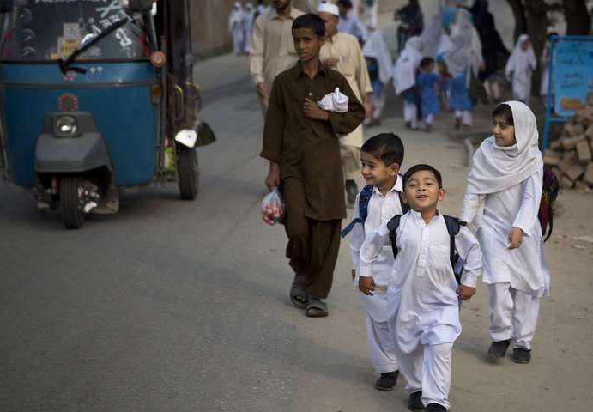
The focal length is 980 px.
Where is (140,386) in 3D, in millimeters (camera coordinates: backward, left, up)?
(-5221, 833, -963)

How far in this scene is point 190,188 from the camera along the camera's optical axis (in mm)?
10434

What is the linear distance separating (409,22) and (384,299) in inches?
894

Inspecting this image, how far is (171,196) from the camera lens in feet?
35.7

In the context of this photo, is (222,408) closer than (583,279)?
Yes

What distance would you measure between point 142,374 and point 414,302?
1605 mm

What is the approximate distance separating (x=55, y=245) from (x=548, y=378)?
182 inches

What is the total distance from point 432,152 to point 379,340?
8.97m

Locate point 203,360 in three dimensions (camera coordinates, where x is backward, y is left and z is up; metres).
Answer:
(-5.67, 0.54, -0.90)

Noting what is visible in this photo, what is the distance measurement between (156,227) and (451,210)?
9.96ft

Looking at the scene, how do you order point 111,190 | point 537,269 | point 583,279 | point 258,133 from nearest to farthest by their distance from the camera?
point 537,269 < point 583,279 < point 111,190 < point 258,133

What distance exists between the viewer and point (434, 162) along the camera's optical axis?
1302 cm

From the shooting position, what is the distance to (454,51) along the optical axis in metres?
16.4

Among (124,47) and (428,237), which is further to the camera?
(124,47)

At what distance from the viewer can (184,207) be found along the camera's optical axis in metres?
10.3

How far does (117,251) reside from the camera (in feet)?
27.4

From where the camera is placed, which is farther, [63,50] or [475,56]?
[475,56]

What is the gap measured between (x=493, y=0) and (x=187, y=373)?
47.5m

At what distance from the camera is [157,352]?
5.81 meters

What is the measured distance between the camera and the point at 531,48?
18.7m

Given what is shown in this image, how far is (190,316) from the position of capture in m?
6.60

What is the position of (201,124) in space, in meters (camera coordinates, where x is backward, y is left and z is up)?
(-10.90, 1.06, 0.90)

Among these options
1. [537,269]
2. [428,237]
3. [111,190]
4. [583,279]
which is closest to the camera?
[428,237]
